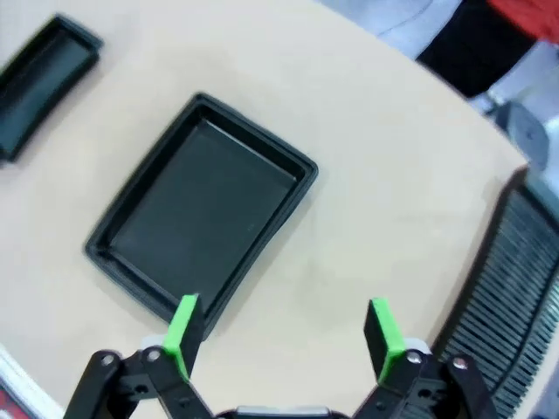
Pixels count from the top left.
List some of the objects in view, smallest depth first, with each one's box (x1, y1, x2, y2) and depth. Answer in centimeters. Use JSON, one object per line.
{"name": "black ribbed basket", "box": [432, 169, 559, 418], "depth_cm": 28.0}
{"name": "black plastic tray", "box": [86, 93, 318, 336], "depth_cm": 29.1}
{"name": "black plastic tray", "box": [0, 15, 102, 161], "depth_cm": 30.3}

